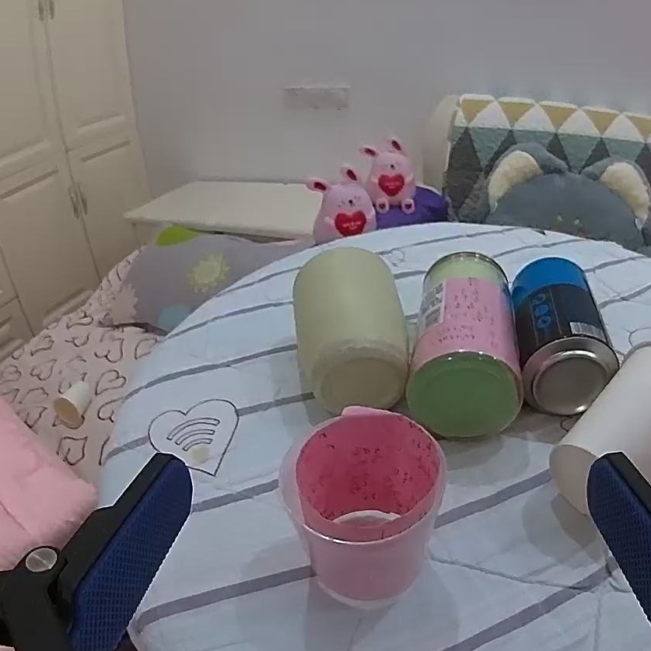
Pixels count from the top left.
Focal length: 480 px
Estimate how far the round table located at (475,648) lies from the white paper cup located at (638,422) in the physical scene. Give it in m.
~0.129 meters
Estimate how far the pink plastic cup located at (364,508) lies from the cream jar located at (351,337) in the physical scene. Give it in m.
~0.098 meters
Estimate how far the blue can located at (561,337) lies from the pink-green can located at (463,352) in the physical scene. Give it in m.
~0.064 meters
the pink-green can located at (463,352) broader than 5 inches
No
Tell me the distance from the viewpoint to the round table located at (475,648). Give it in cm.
I'd say 16.7 centimeters.
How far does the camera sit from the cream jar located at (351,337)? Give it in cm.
Its depth is about 27.8 centimeters.
